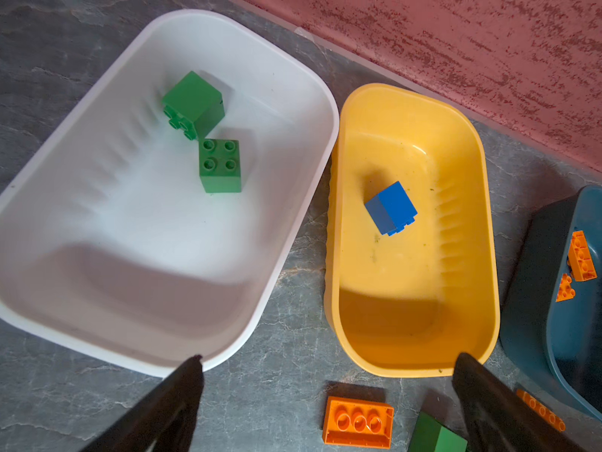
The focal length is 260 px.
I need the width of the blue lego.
4.2 centimetres

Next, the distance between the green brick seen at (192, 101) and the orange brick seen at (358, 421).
30.8 centimetres

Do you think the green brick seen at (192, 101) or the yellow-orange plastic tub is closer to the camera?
the green brick

